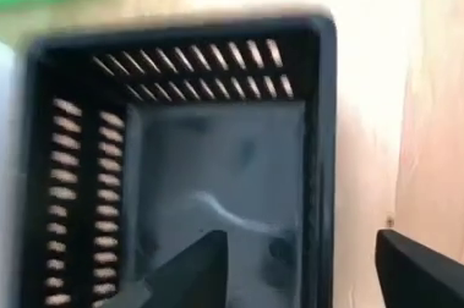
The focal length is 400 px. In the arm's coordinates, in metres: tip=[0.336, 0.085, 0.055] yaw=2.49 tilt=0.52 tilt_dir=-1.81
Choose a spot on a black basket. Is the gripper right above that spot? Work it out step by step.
Black basket: pixel (179, 147)
Where the gripper would land: (308, 248)
Error right in the picture ≈ -0.069 m
Error up in the picture ≈ 0.046 m
Picture right, in the arm's axes = (cos(yaw), sin(yaw)) = (cos(2.49), sin(2.49)) = (-0.795, 0.606)
Picture up, in the arm's axes = (-sin(yaw), cos(yaw)) = (-0.606, -0.795)
Move = error right × picture right + error up × picture up = -0.069 × (-0.795, 0.606) + 0.046 × (-0.606, -0.795) = (0.027, -0.078) m
Goal = tip + move = (0.336, 0.085) + (0.027, -0.078) = (0.363, 0.007) m
Distance to move = √(0.027² + (-0.078)²) = 0.083 m
Lined up (within 0.02 m)? 0.083 ≥ 0.02, so no
